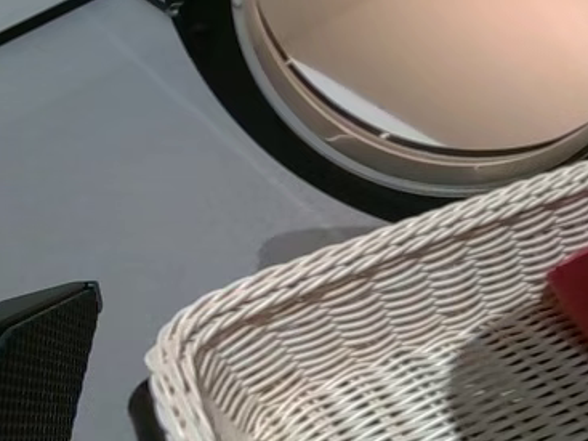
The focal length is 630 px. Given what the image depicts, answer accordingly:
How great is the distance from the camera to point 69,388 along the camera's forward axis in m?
0.10

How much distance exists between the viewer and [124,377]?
69.9 centimetres

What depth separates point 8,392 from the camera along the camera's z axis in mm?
79

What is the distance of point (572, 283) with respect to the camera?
274 mm

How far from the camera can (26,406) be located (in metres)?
0.08

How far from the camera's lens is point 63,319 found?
9.3 cm

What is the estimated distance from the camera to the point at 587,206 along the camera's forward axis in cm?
27.0

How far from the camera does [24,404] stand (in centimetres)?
8.3

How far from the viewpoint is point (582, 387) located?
26.1cm
